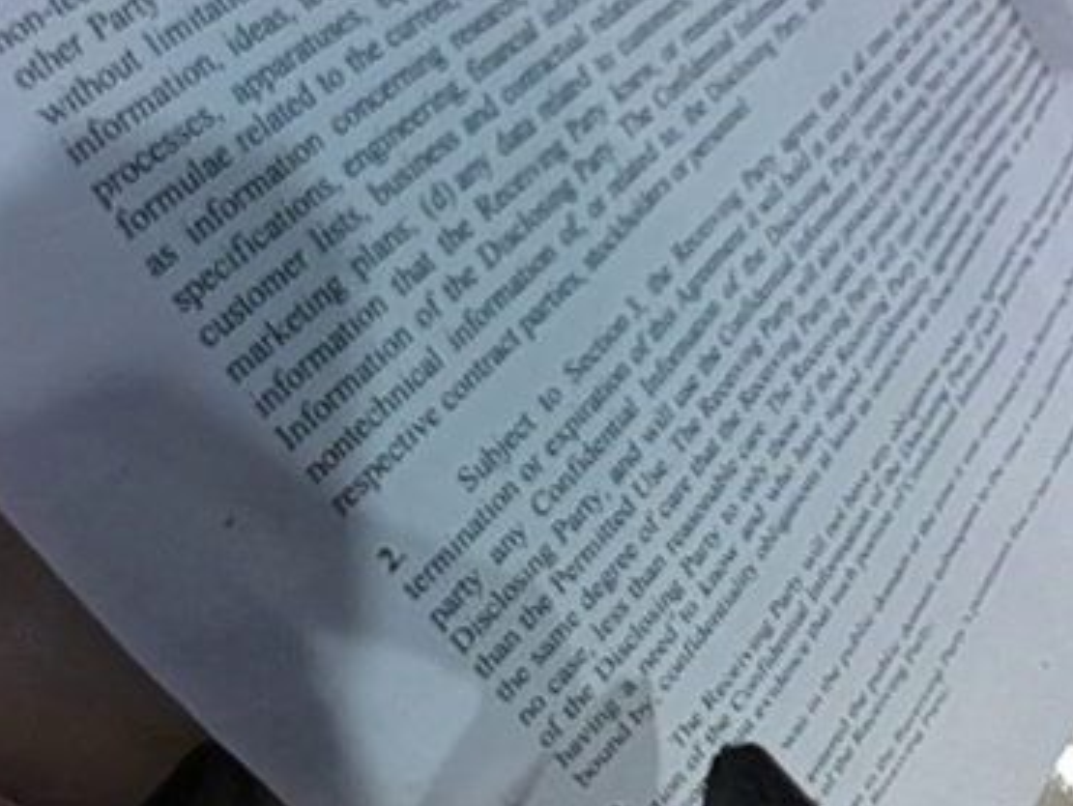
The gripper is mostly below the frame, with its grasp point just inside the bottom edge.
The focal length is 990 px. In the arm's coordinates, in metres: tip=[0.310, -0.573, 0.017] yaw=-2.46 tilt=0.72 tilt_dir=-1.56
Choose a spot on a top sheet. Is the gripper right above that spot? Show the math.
Top sheet: at (511, 155)
Going straight down, the gripper lands at: (425, 759)
Offset right in the image ≈ 0.010 m
Offset up in the image ≈ 0.070 m
Image right, in the arm's axes = (cos(yaw), sin(yaw)) = (cos(-2.46), sin(-2.46)) = (-0.777, -0.630)
Image up, in the arm's axes = (-sin(yaw), cos(yaw)) = (0.630, -0.777)
Move = offset right * image right + offset up * image up = 0.010 * (-0.777, -0.630) + 0.070 * (0.630, -0.777) = (0.036, -0.061) m
Target = tip + move = (0.310, -0.573) + (0.036, -0.061) = (0.346, -0.634) m
Length of the move = sqrt(0.036^2 + (-0.061)^2) = 0.071 m
Lined up (within 0.02 m)? 0.071 >= 0.02, so no
